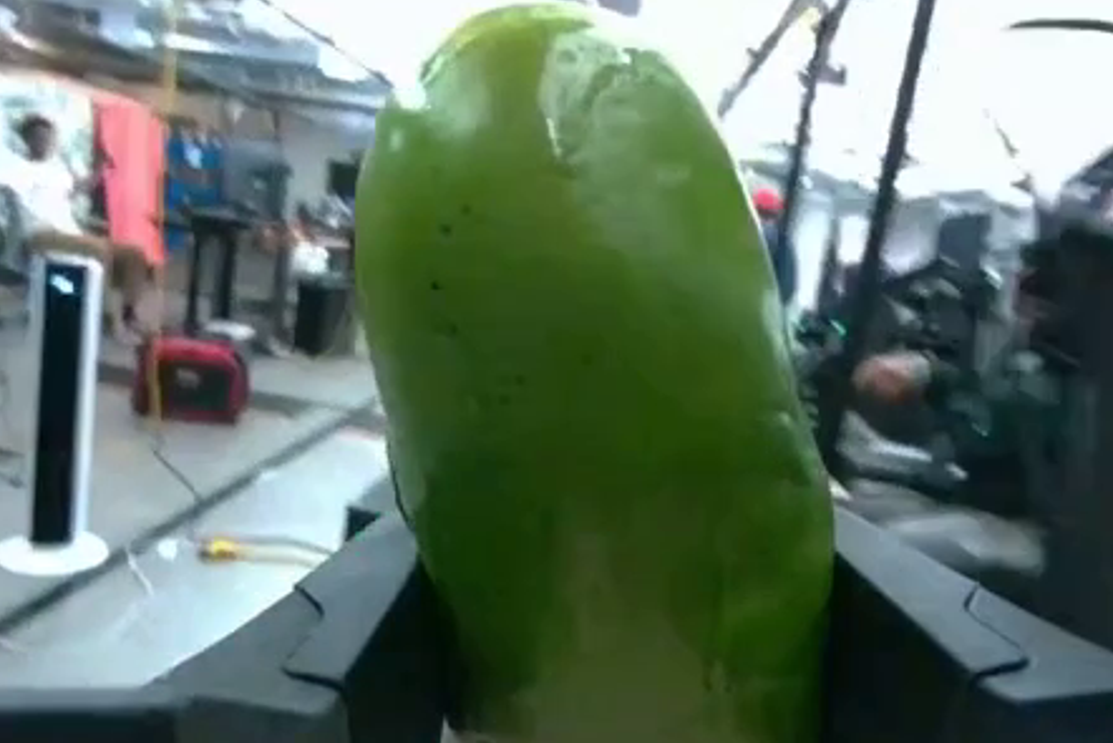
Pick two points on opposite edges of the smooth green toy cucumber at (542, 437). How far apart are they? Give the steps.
Real size ≈ 4.1 cm
Edge pixels: (390, 465), (797, 392)
Size in pixels = sqrt((797 - 390)^2 + (465 - 392)^2) = 413 px
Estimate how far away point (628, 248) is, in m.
0.07
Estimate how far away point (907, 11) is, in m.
1.44
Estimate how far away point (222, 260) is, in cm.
506.0
